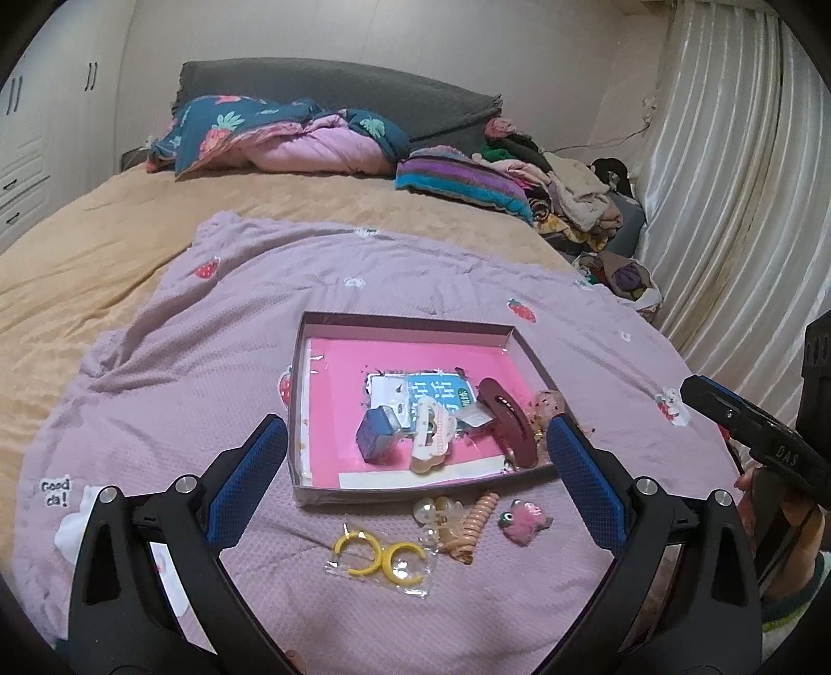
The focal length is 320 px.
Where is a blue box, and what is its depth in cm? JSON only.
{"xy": [377, 434], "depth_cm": 25.5}
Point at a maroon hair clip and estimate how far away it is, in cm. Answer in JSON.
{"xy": [507, 421], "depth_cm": 31.2}
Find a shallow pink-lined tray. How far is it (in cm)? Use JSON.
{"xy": [333, 395], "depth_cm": 32.6}
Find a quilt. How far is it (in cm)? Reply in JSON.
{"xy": [291, 140], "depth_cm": 100.5}
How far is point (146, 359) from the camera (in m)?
0.266
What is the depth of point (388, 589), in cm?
18.5
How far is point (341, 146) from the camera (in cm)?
110.3
